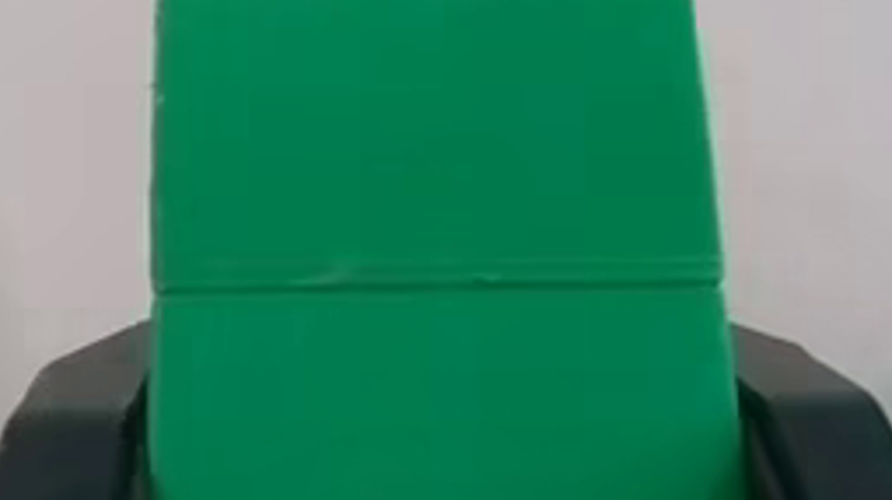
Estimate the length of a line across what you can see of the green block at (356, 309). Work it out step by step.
Actual size ≈ 3.2 cm
Edge pixels: (156, 313), (723, 302)
Size in the image = √((723 - 156)² + (313 - 302)²) = 567 px
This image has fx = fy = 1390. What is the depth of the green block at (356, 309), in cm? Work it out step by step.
Distance = focal length × actual size / size in the image = 1390 × 3.2 / 567 = 7.8 cm
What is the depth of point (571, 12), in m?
0.084
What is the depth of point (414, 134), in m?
0.081
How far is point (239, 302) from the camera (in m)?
0.077
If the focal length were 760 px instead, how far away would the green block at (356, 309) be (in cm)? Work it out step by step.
Distance = focal length × actual size / size in the image = 760 × 3.2 / 567 = 4.3 cm
